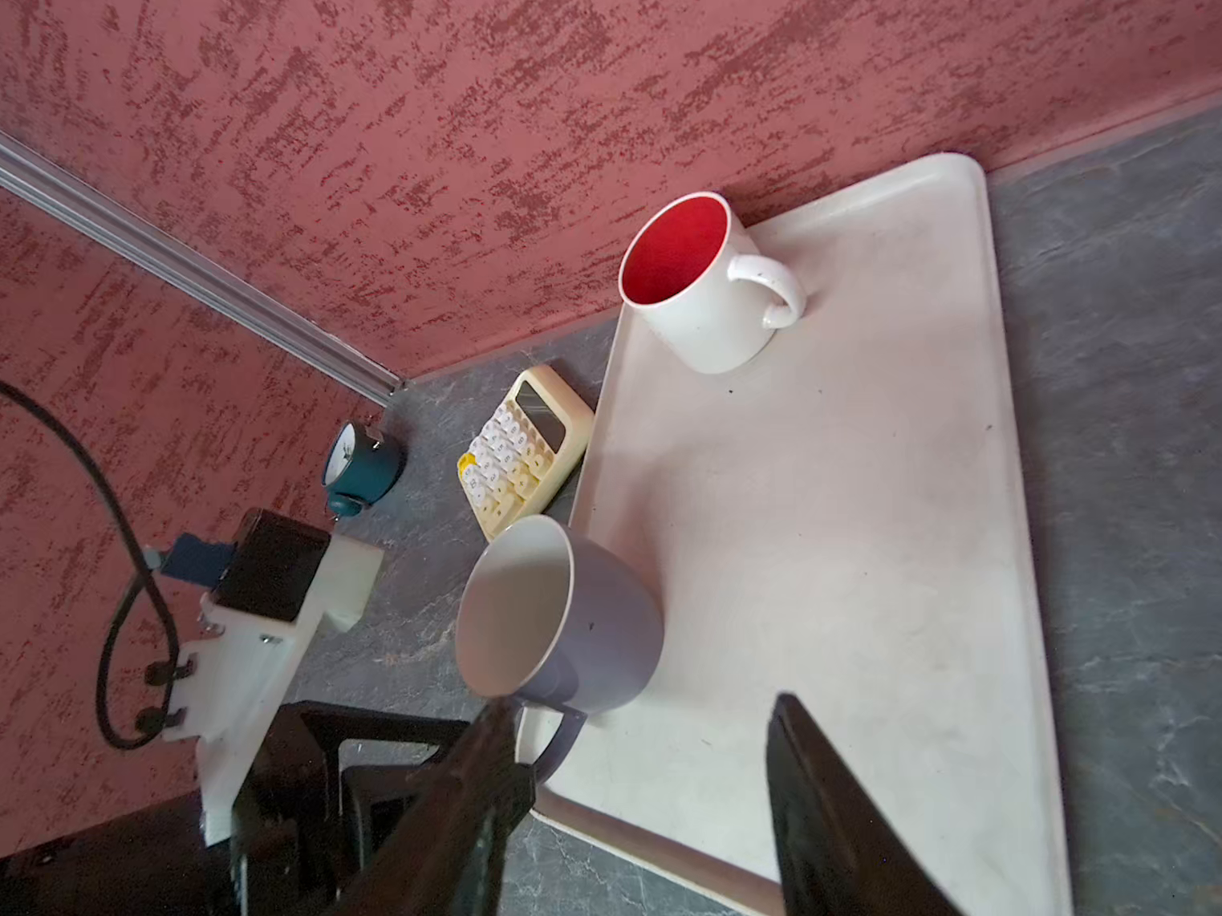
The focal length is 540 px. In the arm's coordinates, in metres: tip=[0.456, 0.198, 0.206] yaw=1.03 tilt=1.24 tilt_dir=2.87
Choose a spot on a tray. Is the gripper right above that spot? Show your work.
Tray: at (805, 491)
Where the gripper would land: (925, 813)
Offset right in the image ~ -0.016 m
Offset up in the image ~ 0.141 m
Image right, in the arm's axes = (cos(yaw), sin(yaw)) = (cos(1.03), sin(1.03)) = (0.515, 0.857)
Image up, in the arm's axes = (-sin(yaw), cos(yaw)) = (-0.857, 0.515)
Move = offset right * image right + offset up * image up = -0.016 * (0.515, 0.857) + 0.141 * (-0.857, 0.515) = (-0.129, 0.059) m
Target = tip + move = (0.456, 0.198) + (-0.129, 0.059) = (0.327, 0.257) m
Distance to move = sqrt((-0.129)**2 + 0.059**2) = 0.142 m
Lined up (within 0.02 m)? 0.142 >= 0.02, so no
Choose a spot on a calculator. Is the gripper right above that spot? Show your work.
Calculator: at (516, 464)
Where the gripper would land: (925, 813)
Offset right in the image ~ -0.235 m
Offset up in the image ~ 0.238 m
Image right, in the arm's axes = (cos(yaw), sin(yaw)) = (cos(1.03), sin(1.03)) = (0.515, 0.857)
Image up, in the arm's axes = (-sin(yaw), cos(yaw)) = (-0.857, 0.515)
Move = offset right * image right + offset up * image up = -0.235 * (0.515, 0.857) + 0.238 * (-0.857, 0.515) = (-0.325, -0.079) m
Target = tip + move = (0.456, 0.198) + (-0.325, -0.079) = (0.131, 0.119) m
Distance to move = sqrt((-0.325)**2 + (-0.079)**2) = 0.334 m
Lined up (within 0.02 m)? 0.334 >= 0.02, so no
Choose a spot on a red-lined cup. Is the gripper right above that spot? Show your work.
Red-lined cup: at (714, 297)
Where the gripper would land: (925, 813)
Offset right in the image ~ -0.021 m
Offset up in the image ~ 0.235 m
Image right, in the arm's axes = (cos(yaw), sin(yaw)) = (cos(1.03), sin(1.03)) = (0.515, 0.857)
Image up, in the arm's axes = (-sin(yaw), cos(yaw)) = (-0.857, 0.515)
Move = offset right * image right + offset up * image up = -0.021 * (0.515, 0.857) + 0.235 * (-0.857, 0.515) = (-0.212, 0.103) m
Target = tip + move = (0.456, 0.198) + (-0.212, 0.103) = (0.244, 0.301) m
Distance to move = sqrt((-0.212)**2 + 0.103**2) = 0.236 m
Lined up (within 0.02 m)? 0.236 >= 0.02, so no
